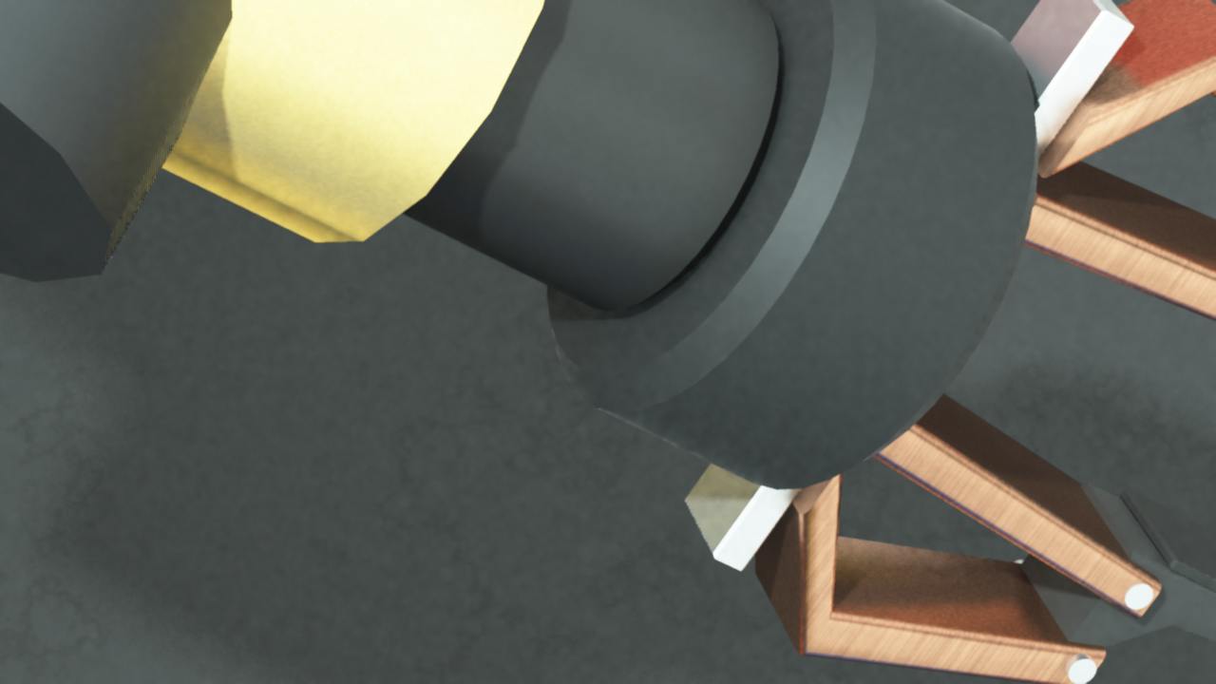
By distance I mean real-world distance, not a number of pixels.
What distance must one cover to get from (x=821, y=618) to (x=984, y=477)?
3.3 cm

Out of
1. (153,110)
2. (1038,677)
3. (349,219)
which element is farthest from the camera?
(1038,677)

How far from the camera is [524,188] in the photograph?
0.557 meters

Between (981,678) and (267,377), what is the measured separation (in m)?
0.168

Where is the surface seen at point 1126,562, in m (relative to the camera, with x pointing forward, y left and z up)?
(0.627, -0.079, -0.034)

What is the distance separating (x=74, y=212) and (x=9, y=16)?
3.4cm

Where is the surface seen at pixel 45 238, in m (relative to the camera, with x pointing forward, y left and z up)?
(0.529, 0.073, 0.013)

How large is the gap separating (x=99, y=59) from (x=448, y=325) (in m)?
0.401

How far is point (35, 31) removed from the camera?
0.492 metres

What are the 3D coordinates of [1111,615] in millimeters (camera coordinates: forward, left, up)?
(634, -78, -42)

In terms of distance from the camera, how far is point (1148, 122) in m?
0.590

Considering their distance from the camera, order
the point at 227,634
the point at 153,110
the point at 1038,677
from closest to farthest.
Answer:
the point at 153,110, the point at 1038,677, the point at 227,634

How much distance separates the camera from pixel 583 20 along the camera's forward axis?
0.552 metres

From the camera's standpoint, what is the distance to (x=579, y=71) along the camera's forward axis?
55.2cm

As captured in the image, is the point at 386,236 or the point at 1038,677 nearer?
the point at 1038,677

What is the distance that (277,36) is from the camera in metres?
0.527

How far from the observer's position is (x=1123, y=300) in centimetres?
89.9

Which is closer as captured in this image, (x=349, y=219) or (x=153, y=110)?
(x=153, y=110)

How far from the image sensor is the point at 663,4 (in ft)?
1.843

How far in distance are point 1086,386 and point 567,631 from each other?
4.95 inches

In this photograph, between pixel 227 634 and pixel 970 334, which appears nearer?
pixel 970 334

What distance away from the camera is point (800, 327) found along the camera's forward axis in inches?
22.16

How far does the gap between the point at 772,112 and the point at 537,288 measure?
33.5 centimetres
